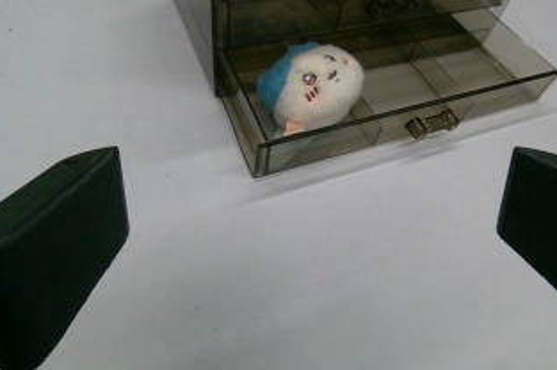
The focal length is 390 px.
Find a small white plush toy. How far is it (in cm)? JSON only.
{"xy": [310, 84], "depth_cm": 21.5}
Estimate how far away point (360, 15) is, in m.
0.247
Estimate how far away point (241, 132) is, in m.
0.226
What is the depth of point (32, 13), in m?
0.289
